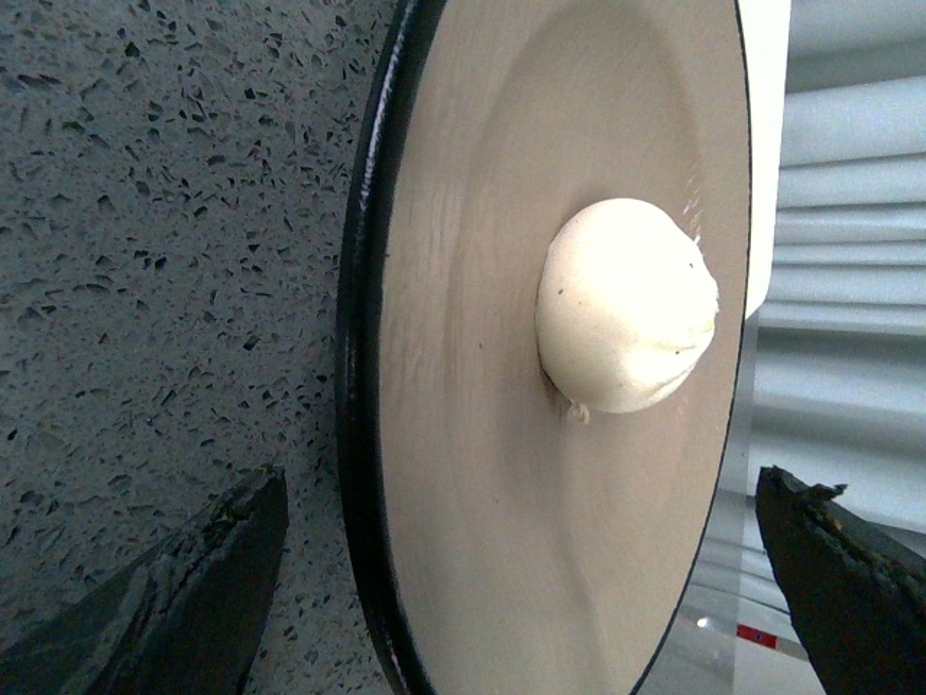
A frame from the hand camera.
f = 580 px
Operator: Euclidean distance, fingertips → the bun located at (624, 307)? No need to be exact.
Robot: 6 centimetres
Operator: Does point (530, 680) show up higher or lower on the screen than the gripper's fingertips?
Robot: lower
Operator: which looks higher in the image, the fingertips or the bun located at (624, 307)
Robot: the bun located at (624, 307)
